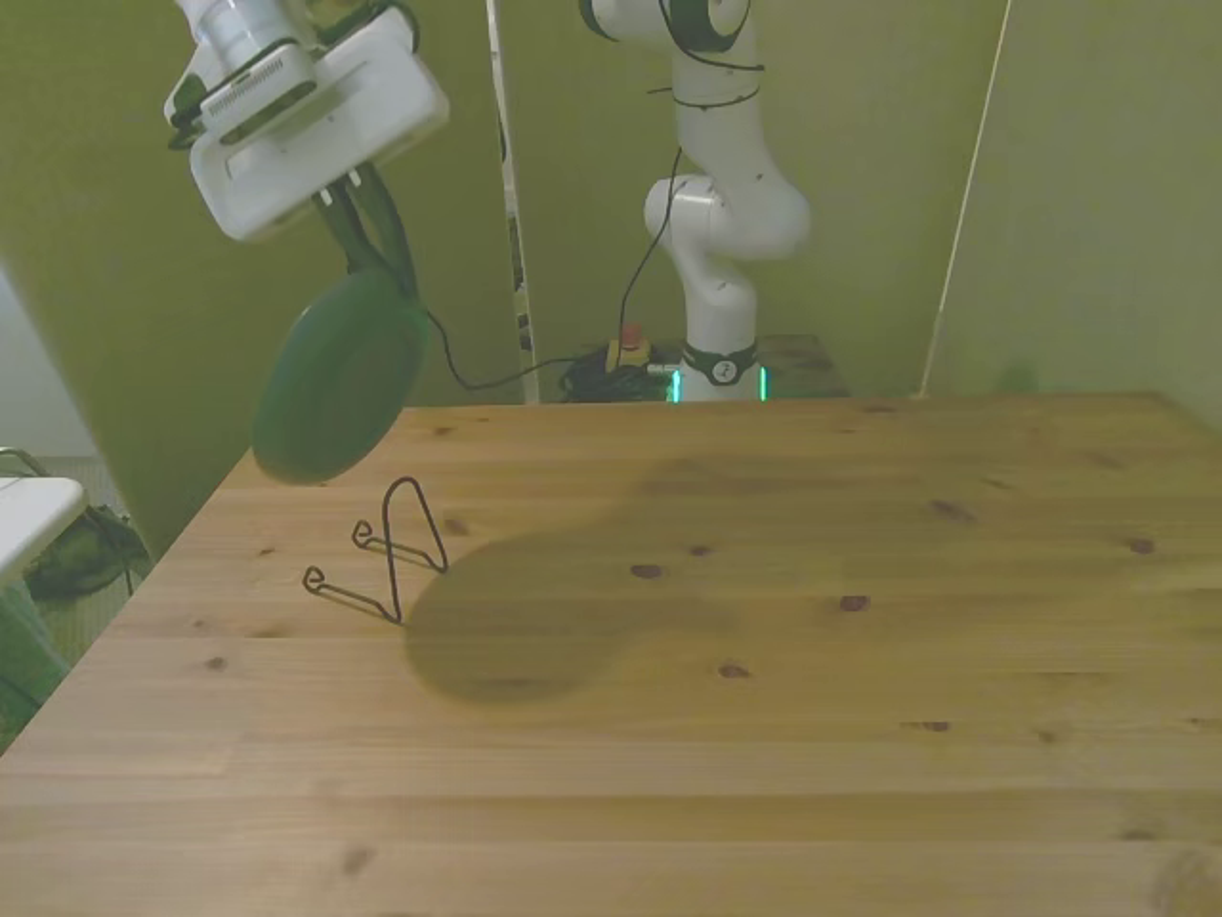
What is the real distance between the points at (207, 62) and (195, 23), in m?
0.03
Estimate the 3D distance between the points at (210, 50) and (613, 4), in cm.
47.1
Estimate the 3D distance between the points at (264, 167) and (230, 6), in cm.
10.2
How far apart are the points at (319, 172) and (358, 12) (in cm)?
11.5
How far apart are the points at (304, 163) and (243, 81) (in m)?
0.07
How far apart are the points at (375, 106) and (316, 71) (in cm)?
4.9
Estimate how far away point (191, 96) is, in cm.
53.4
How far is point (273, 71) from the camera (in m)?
0.52
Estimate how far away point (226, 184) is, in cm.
56.1
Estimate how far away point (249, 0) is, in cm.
50.7
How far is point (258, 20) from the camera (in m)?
0.51
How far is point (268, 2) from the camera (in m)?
0.51
